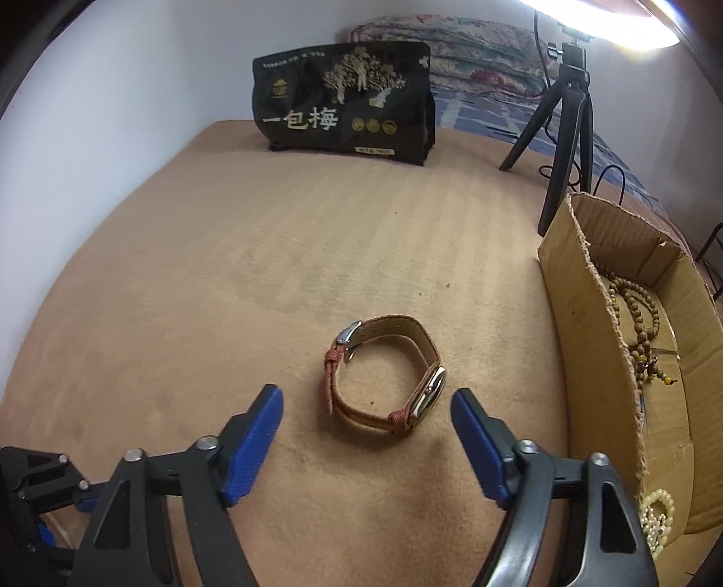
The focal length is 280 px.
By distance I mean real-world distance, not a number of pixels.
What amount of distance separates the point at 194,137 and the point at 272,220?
0.429 metres

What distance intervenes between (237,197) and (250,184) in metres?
0.028

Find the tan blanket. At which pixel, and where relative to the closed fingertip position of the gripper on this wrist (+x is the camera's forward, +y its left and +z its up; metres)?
(180, 294), offset (0.054, 0.145, 0.052)

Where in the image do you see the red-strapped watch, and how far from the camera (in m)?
[384,375], 0.144 m

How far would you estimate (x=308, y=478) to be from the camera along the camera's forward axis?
0.113 m

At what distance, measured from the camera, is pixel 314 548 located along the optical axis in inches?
3.67

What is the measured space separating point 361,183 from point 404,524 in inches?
10.88

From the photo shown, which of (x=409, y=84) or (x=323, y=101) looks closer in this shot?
(x=409, y=84)

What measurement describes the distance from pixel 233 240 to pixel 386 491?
0.710 ft

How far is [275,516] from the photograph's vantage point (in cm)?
10.2

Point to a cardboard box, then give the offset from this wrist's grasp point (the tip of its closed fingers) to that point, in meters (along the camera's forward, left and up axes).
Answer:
[583, 316], offset (-0.018, -0.113, 0.035)

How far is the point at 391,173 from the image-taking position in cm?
26.7

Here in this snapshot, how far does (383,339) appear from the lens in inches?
6.11

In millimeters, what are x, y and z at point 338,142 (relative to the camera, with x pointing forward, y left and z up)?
(290, 31, 207)

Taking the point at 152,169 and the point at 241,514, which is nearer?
the point at 241,514

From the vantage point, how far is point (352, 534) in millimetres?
97

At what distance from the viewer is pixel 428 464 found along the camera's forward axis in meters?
0.116

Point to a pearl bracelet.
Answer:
(657,515)

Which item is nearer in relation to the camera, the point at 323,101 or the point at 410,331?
the point at 410,331

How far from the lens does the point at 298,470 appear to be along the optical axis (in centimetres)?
11.6

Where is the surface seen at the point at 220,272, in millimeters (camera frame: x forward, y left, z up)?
(194, 112, 32)
